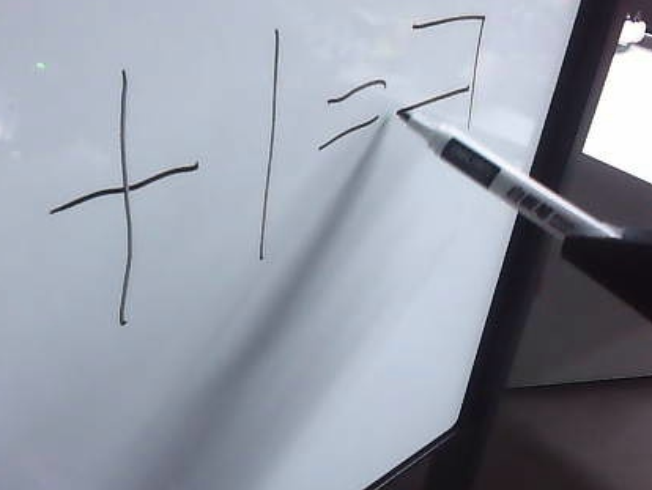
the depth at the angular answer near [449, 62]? 38.4 centimeters from the camera.
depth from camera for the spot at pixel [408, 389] That's 53.0 centimeters.
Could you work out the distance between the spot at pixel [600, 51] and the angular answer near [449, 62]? It comes to 13.9 centimeters.
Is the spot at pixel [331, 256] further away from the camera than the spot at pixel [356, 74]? yep
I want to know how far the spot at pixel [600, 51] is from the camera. Approximately 46.6 centimeters.
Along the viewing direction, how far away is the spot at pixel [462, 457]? It's roughly 66.5 centimeters from the lens.
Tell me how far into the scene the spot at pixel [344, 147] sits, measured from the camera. Depth: 35.2 centimeters.
